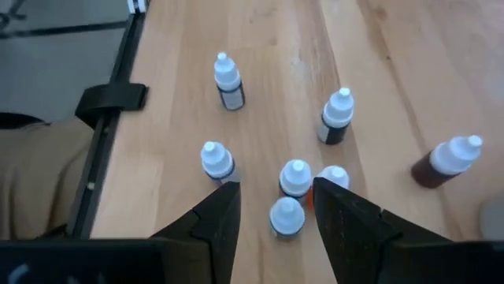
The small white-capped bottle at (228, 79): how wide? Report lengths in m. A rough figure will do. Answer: 0.02
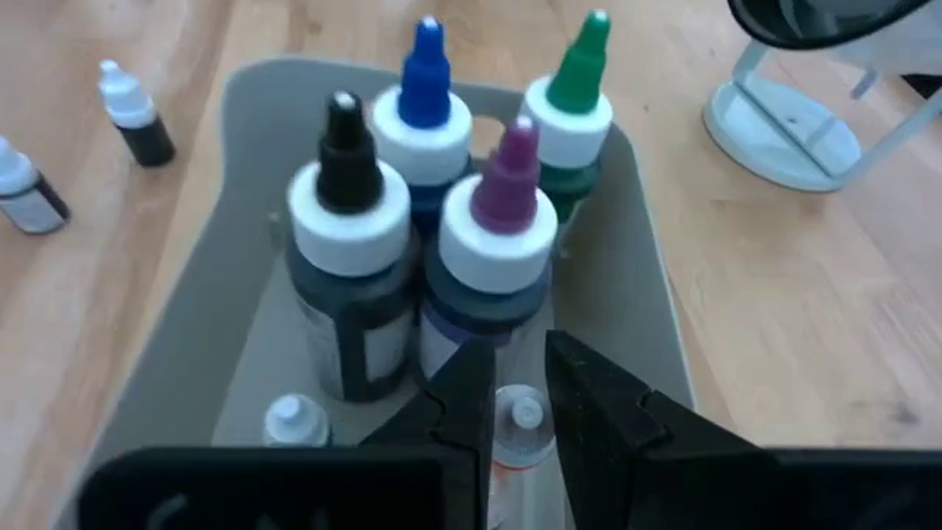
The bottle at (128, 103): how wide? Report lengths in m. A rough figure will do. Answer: 0.02
